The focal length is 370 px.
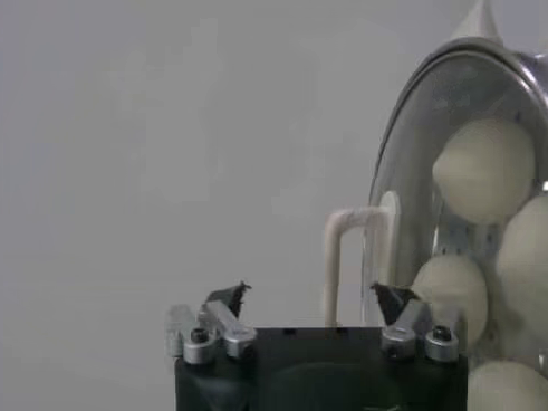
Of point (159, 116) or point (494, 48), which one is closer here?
point (494, 48)

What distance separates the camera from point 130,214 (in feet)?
1.87

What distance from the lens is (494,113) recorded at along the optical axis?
243mm

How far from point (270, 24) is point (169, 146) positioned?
0.896ft

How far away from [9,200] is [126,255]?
18.9cm

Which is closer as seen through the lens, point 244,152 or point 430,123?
point 430,123

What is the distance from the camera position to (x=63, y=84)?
59.1 centimetres

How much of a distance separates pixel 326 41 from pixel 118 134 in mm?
377

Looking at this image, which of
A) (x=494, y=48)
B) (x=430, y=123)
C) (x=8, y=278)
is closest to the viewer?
(x=494, y=48)

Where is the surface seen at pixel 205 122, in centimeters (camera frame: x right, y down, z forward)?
(-10.9, -13.3, 60.0)

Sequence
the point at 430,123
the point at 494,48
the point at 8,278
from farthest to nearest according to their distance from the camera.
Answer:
the point at 8,278
the point at 430,123
the point at 494,48

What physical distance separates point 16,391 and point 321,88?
64.2 cm

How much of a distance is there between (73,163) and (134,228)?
137mm

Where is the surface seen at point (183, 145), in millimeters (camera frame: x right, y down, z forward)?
(-143, -94, 592)

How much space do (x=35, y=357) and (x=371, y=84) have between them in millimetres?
666

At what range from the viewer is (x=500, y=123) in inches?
9.41

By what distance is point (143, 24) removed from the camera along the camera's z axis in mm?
617

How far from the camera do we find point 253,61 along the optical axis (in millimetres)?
620

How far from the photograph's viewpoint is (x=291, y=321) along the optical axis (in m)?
0.56

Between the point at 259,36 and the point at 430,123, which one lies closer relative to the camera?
the point at 430,123

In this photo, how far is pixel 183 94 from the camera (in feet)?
1.98

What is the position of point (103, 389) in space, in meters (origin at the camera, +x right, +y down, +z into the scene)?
(-0.246, 0.264, 0.533)

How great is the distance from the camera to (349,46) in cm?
63.3
